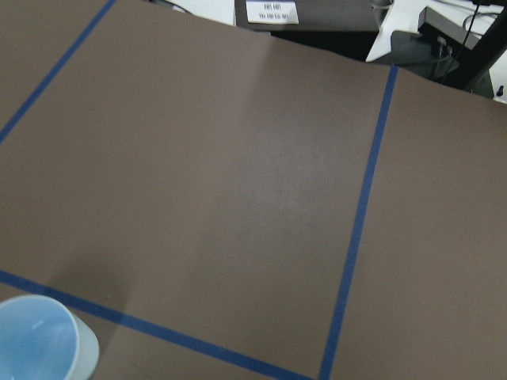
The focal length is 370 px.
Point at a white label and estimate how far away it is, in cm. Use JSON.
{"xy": [263, 12], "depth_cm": 45.6}
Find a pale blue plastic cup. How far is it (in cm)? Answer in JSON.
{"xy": [46, 343], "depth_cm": 31.1}
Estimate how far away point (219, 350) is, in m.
0.33
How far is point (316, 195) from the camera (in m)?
0.39
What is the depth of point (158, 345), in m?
0.32
